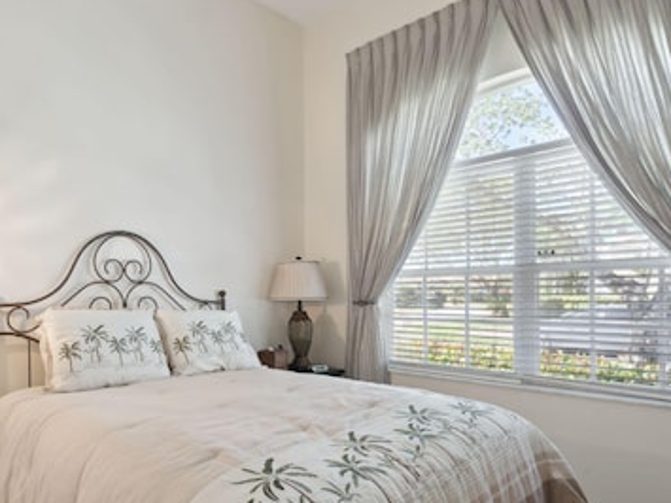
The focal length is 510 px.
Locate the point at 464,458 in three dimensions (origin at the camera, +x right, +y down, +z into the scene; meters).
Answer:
(0.39, 0.65, 1.60)

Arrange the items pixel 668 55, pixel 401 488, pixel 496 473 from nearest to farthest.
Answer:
1. pixel 401 488
2. pixel 496 473
3. pixel 668 55

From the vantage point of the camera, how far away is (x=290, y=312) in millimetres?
4071

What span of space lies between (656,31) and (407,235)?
1585 mm

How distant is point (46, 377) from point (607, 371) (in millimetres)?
2872

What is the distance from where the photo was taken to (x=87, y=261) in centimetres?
276

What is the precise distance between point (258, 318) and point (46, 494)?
2329 millimetres

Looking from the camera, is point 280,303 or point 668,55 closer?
point 668,55

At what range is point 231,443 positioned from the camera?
4.65 ft

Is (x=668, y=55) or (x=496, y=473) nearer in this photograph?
(x=496, y=473)

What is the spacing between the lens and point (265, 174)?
13.0 feet

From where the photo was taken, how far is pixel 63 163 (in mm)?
2687

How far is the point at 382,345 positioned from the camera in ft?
11.9

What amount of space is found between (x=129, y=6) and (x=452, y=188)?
2.35m

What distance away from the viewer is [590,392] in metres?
2.86

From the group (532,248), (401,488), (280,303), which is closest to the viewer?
(401,488)

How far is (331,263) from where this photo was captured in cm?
405

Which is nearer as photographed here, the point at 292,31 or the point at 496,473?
the point at 496,473

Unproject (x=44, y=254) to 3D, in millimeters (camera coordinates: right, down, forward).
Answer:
(-1584, 17, 2559)

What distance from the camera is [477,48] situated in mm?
3272

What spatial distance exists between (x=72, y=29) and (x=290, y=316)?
95.9 inches

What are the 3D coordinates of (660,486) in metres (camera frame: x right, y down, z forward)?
(1.55, 1.15, 2.60)

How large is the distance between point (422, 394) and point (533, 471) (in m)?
0.48
